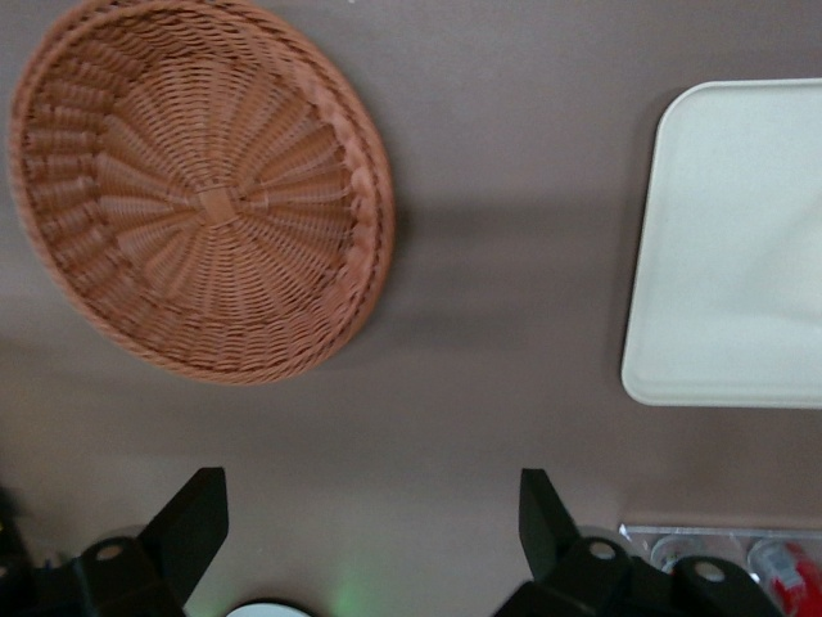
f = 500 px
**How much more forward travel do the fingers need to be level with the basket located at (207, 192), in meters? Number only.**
0.263

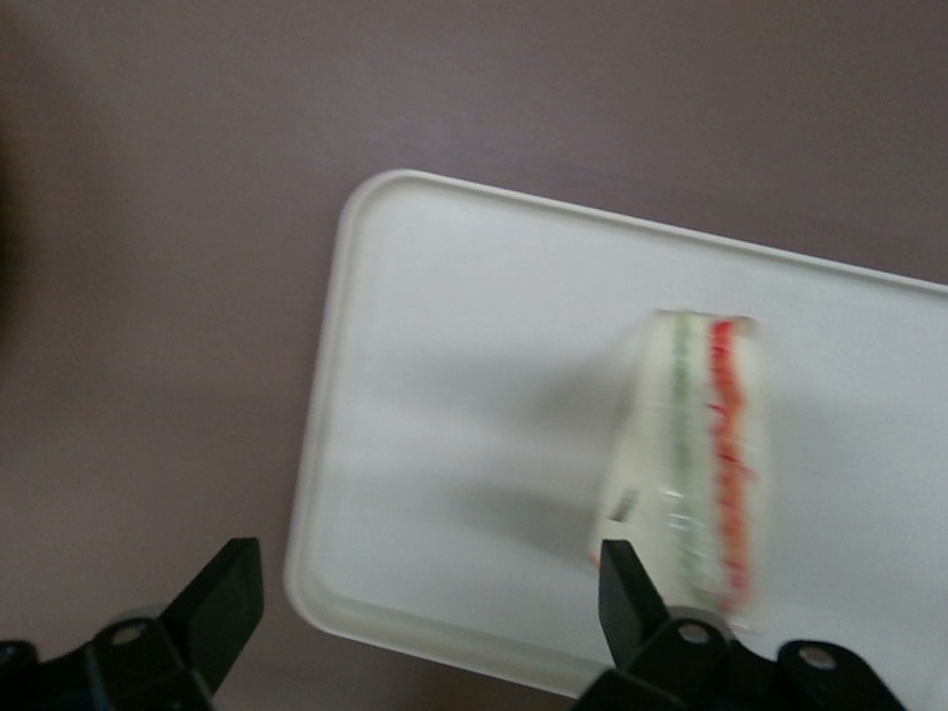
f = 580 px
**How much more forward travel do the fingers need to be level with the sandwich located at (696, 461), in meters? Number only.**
0.137

